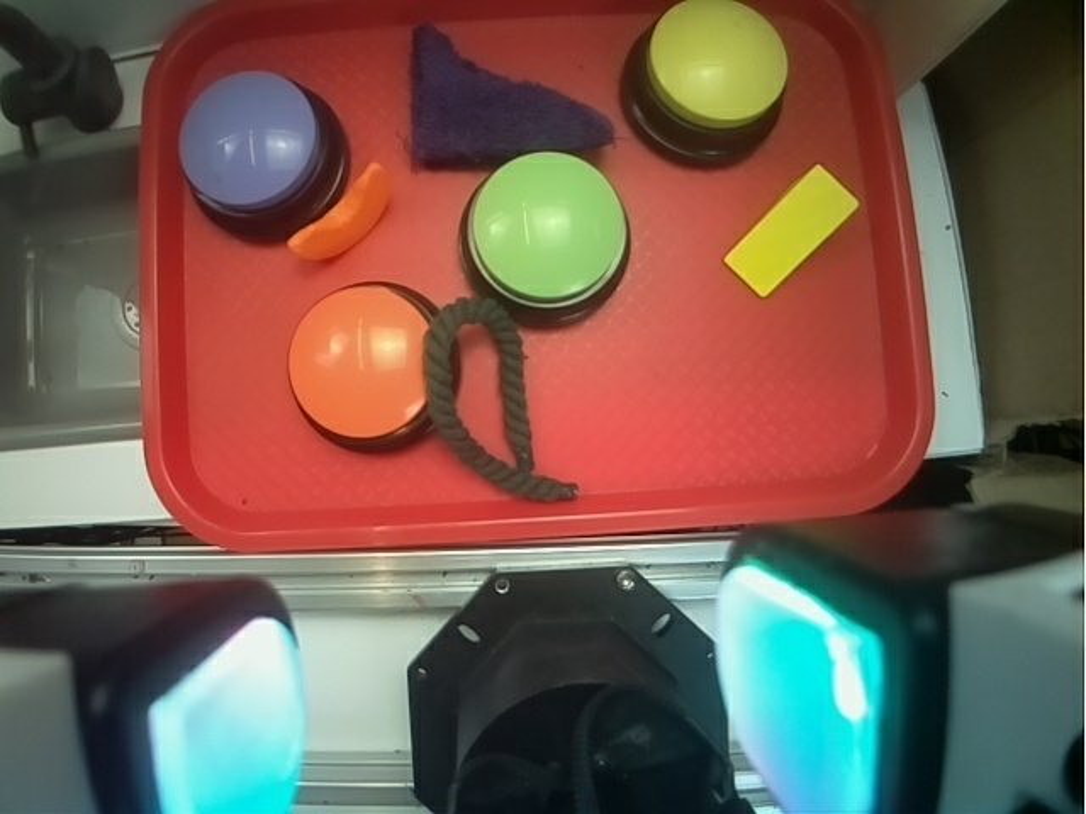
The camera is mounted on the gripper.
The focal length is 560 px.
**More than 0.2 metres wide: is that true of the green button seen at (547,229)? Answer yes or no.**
No.

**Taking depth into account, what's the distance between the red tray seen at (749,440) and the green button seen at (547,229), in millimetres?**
The distance is about 149 millimetres.

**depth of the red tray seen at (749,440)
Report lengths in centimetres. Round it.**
Estimated at 29 centimetres.

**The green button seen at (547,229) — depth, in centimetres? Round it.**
The camera is 26 centimetres from the green button seen at (547,229).

